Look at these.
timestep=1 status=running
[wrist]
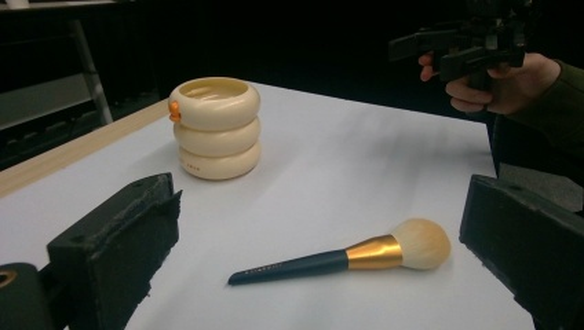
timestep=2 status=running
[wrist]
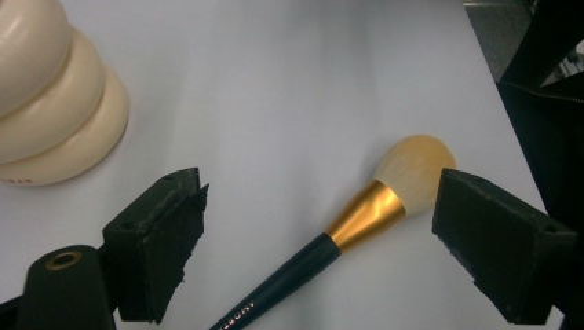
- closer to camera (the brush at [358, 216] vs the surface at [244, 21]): brush at [358, 216]
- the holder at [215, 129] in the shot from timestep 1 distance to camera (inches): 13
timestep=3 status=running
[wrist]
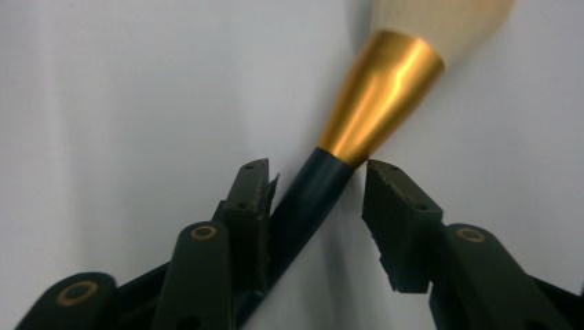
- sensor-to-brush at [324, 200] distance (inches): 4
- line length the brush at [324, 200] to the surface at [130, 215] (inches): 3
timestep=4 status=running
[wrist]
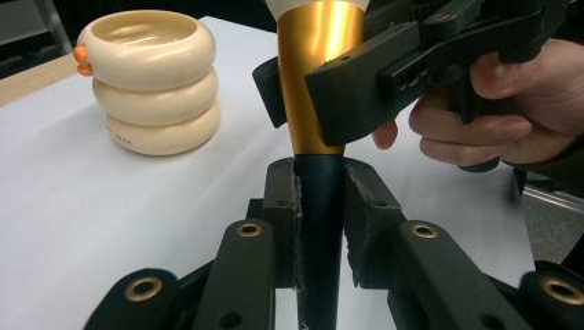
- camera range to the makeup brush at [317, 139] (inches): 3
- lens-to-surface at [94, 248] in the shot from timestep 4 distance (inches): 8
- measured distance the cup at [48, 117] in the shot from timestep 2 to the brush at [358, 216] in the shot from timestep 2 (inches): 7
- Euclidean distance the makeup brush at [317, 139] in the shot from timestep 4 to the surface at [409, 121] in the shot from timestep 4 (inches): 4
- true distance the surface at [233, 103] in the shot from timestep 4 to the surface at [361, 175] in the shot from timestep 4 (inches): 11
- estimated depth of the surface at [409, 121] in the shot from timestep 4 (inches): 7
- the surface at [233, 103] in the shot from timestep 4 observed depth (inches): 13
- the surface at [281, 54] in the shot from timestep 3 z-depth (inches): 5
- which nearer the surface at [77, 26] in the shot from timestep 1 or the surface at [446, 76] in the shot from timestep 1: surface at [446, 76] in the shot from timestep 1
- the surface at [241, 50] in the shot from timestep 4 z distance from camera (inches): 18
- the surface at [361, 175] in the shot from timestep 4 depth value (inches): 3
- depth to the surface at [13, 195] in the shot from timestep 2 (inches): 8
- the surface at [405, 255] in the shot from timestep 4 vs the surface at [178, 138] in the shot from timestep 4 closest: surface at [405, 255] in the shot from timestep 4
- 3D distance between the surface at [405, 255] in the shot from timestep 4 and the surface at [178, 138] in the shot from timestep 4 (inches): 9
